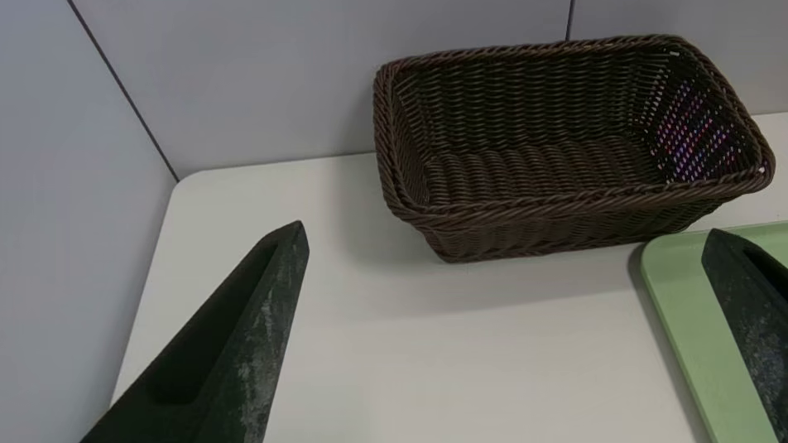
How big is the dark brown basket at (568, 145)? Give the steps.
Real span ~ 29.8 cm
Opposite edges: (378, 163), (756, 128)
Span in pixels = sqrt((756 - 378)**2 + (163 - 128)**2) = 380 px
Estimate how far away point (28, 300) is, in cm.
34.0
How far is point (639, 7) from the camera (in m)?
0.48
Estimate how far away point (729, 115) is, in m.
0.44
